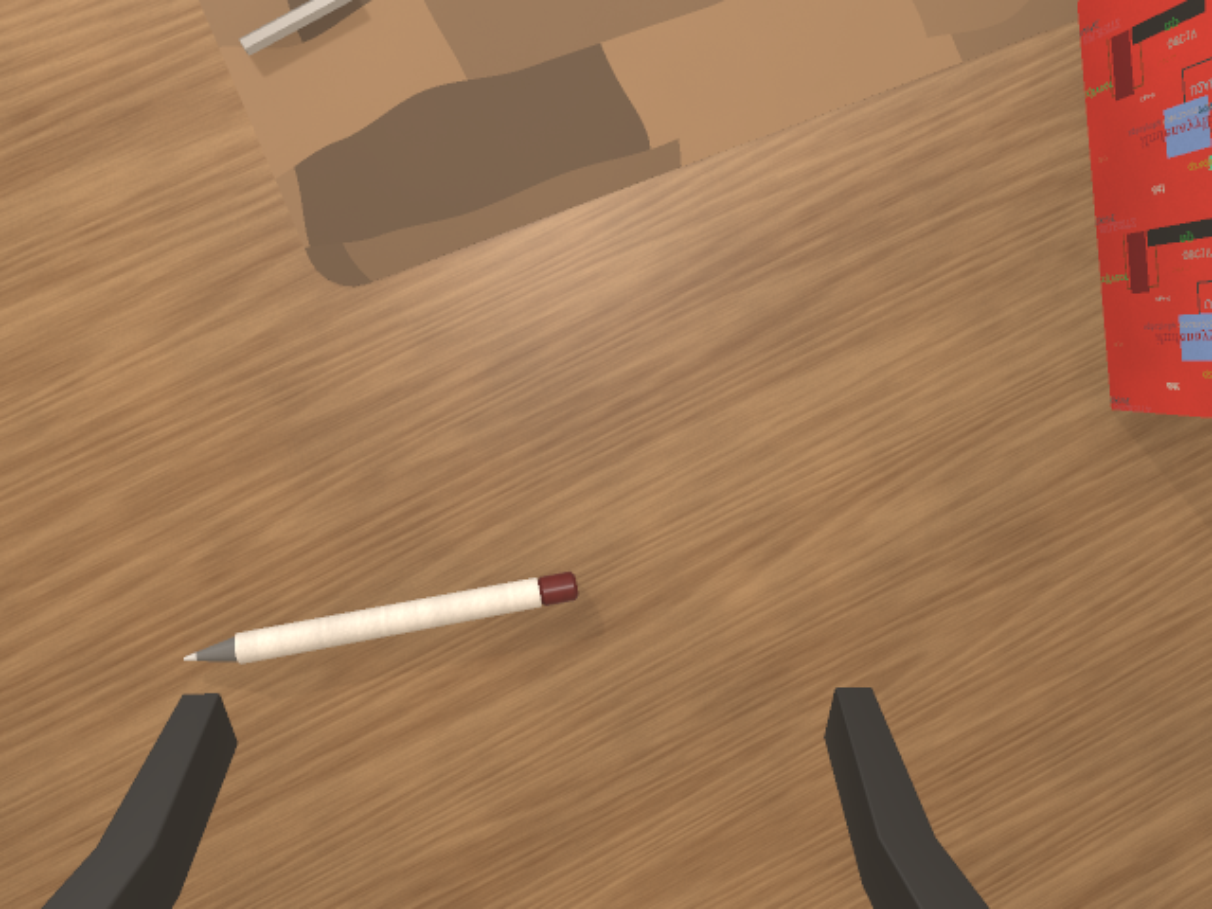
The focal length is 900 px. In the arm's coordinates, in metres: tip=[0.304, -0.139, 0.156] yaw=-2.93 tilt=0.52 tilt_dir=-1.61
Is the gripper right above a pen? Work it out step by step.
Pen: at (392, 620)
Where the gripper would land: (500, 555)
Offset right in the image ≈ -0.030 m
Offset up in the image ≈ -0.015 m
Image right, in the arm's axes = (cos(yaw), sin(yaw)) = (cos(-2.93), sin(-2.93)) = (-0.978, -0.210)
Image up, in the arm's axes = (-sin(yaw), cos(yaw)) = (0.210, -0.978)
Move = offset right * image right + offset up * image up = -0.030 * (-0.978, -0.210) + (-0.015) * (0.210, -0.978) = (0.026, 0.021) m
Target = tip + move = (0.304, -0.139) + (0.026, 0.021) = (0.330, -0.118) m
Length of the move = sqrt(0.026^2 + 0.021^2) = 0.033 m
Lined up (within 0.02 m)? 0.033 >= 0.02, so no
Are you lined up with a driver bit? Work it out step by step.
Driver bit: at (288, 23)
Where the gripper would land: (500, 555)
Offset right in the image ≈ -0.051 m
Offset up in the image ≈ 0.140 m
Image right, in the arm's axes = (cos(yaw), sin(yaw)) = (cos(-2.93), sin(-2.93)) = (-0.978, -0.210)
Image up, in the arm's axes = (-sin(yaw), cos(yaw)) = (0.210, -0.978)
Move = offset right * image right + offset up * image up = -0.051 * (-0.978, -0.210) + 0.140 * (0.210, -0.978) = (0.079, -0.126) m
Target = tip + move = (0.304, -0.139) + (0.079, -0.126) = (0.383, -0.265) m
Length of the move = sqrt(0.079^2 + (-0.126)^2) = 0.149 m
Lined up (within 0.02 m)? 0.149 >= 0.02, so no
